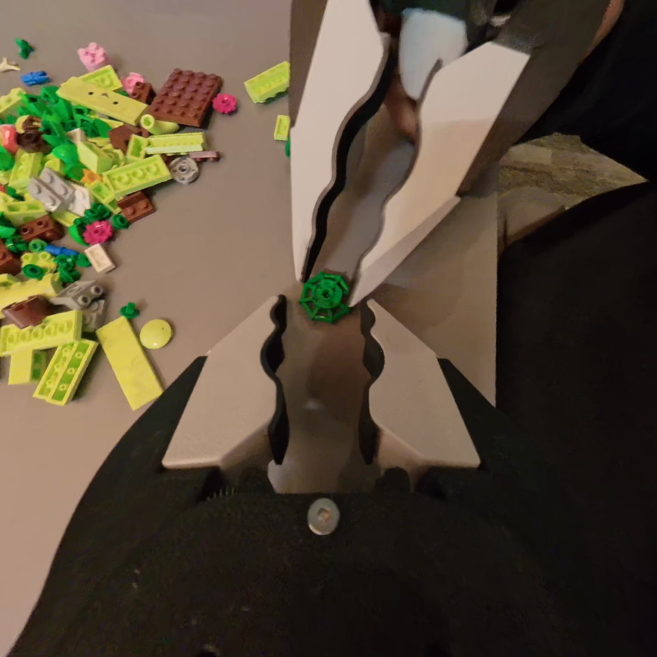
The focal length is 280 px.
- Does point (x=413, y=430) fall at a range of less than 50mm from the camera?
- no
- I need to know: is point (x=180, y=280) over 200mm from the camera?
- no
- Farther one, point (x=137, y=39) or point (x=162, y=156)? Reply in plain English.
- From the camera's viewpoint, the farther of point (x=137, y=39) and point (x=162, y=156) is point (x=137, y=39).
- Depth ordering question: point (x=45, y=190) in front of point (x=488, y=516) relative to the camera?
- no
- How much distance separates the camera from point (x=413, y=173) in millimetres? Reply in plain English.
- Relative to the camera, point (x=413, y=173) sits at a depth of 102mm.
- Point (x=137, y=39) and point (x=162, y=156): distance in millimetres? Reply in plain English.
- Taking depth into account, point (x=137, y=39) and point (x=162, y=156) are 108mm apart.
